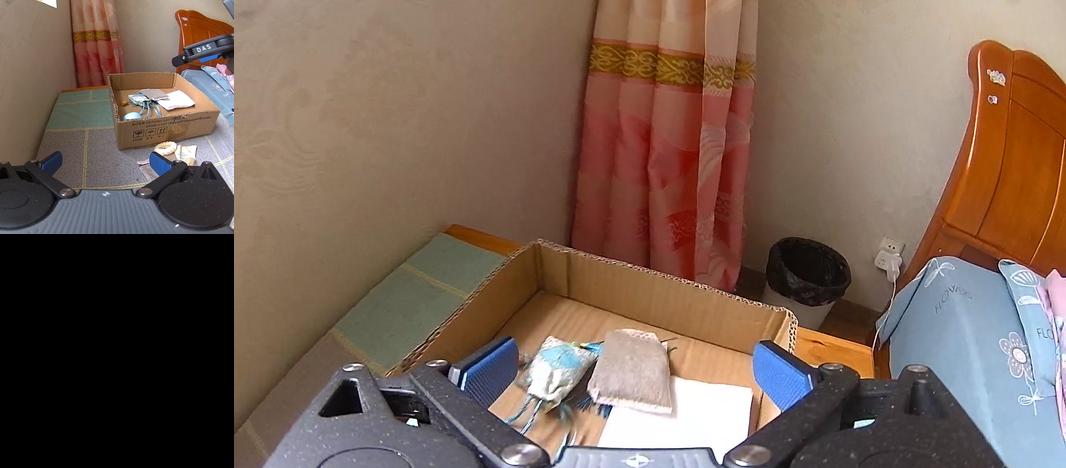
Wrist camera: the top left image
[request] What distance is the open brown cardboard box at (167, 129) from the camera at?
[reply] approximately 24.9cm
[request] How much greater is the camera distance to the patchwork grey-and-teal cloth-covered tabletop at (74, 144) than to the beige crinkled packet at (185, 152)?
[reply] approximately 3.8cm
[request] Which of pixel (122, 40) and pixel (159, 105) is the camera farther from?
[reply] pixel (122, 40)
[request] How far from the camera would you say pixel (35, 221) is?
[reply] approximately 3.3cm
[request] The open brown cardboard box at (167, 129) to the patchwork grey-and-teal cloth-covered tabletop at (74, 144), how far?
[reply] approximately 19.5cm
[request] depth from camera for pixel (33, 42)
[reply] approximately 26.1cm
